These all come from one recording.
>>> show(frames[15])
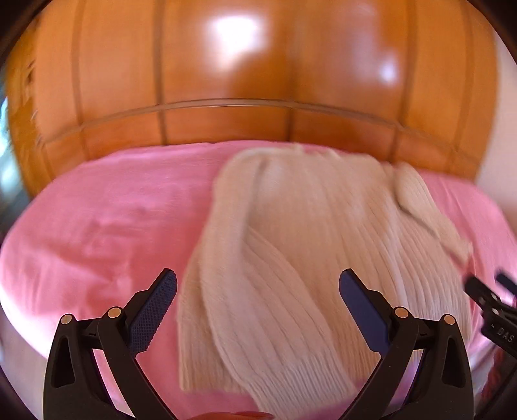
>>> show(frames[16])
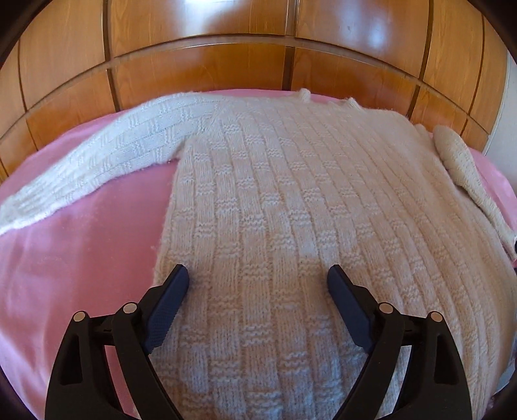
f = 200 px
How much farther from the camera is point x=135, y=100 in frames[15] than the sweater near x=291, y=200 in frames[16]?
29.7 centimetres
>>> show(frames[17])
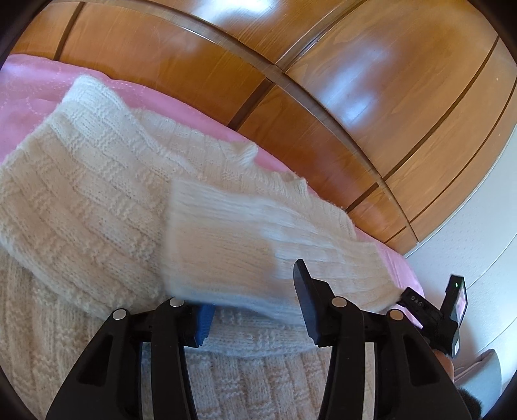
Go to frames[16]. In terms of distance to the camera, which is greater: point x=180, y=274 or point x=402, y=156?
Point x=402, y=156
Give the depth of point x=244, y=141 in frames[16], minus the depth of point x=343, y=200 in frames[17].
-29.6 centimetres
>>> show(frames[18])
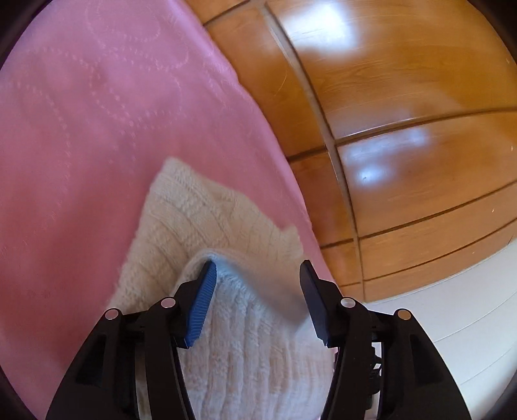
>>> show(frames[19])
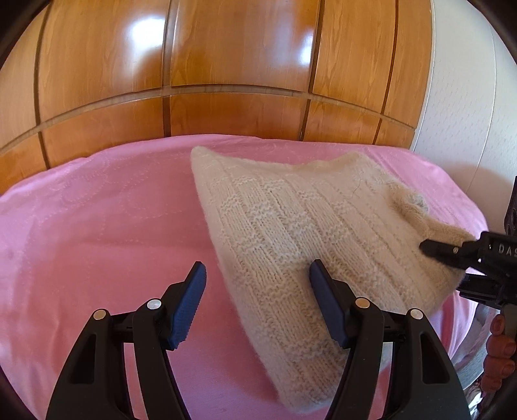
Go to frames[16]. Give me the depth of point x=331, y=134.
21.2 centimetres
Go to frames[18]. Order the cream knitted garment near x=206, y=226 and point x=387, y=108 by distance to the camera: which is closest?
The cream knitted garment near x=206, y=226
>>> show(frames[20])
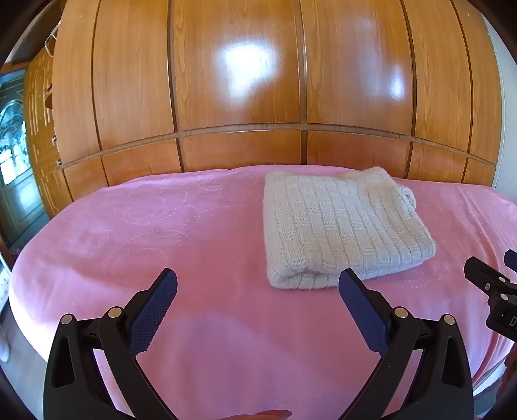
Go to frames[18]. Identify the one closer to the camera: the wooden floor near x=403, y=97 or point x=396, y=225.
The wooden floor near x=403, y=97
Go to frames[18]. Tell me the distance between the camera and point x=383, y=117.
34.2 centimetres
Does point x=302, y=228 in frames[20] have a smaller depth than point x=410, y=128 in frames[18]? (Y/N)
Y
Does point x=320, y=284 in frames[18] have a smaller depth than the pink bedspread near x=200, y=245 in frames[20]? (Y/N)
Y
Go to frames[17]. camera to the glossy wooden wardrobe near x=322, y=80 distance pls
25.8 centimetres
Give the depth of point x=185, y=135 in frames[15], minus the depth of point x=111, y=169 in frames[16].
37.2 centimetres
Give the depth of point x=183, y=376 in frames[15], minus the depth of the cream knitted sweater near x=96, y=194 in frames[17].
4.8 centimetres
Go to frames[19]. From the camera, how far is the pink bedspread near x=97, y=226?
18.5 centimetres
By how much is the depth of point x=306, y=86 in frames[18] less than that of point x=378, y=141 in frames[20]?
17.2 centimetres
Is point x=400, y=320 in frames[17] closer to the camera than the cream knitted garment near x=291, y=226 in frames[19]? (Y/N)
Y
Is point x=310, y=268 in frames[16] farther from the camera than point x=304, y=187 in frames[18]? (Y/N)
N
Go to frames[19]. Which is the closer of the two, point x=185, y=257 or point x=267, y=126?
Point x=185, y=257
